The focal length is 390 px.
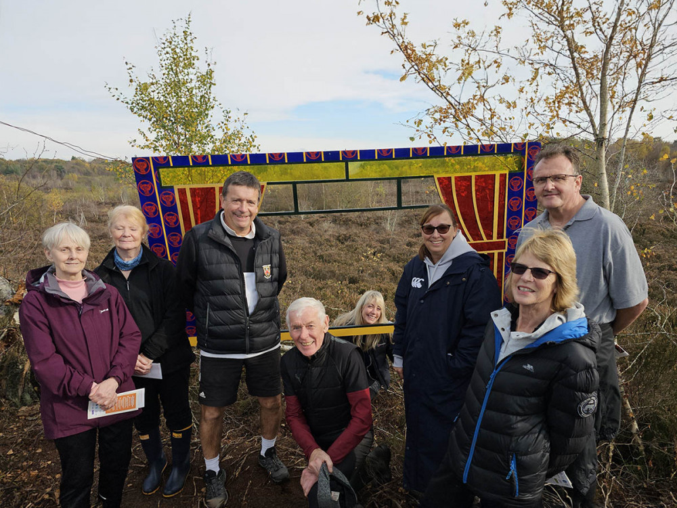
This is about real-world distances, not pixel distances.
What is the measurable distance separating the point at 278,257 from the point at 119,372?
1179 mm

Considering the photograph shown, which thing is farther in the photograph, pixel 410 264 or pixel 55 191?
pixel 55 191

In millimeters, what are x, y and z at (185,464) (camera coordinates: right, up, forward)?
(-1114, -1534, 2816)

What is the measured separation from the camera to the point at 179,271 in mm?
2568

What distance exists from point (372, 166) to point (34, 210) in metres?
10.8

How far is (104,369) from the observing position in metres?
2.18

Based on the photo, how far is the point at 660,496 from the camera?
2.59 metres

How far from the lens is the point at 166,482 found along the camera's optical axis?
2826 mm

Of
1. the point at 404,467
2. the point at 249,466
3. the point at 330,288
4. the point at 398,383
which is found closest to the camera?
the point at 404,467

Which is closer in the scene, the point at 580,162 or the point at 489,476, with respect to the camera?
the point at 489,476

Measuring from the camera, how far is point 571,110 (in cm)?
372

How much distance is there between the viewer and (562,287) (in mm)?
1587

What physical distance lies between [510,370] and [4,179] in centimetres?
1152

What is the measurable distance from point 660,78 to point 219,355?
14.1 feet

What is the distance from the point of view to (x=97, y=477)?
119 inches

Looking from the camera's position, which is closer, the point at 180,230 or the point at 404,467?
the point at 404,467

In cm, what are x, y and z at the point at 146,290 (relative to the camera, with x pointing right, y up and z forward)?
(-124, -24, 248)

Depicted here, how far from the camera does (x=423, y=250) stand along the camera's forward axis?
7.93 ft

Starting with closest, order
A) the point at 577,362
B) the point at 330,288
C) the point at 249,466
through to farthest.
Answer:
1. the point at 577,362
2. the point at 249,466
3. the point at 330,288

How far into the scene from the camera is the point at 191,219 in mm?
3291

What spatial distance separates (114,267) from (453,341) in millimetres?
2105

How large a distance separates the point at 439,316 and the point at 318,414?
2.97 feet

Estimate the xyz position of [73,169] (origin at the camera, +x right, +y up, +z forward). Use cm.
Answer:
(-2238, 712, 3259)
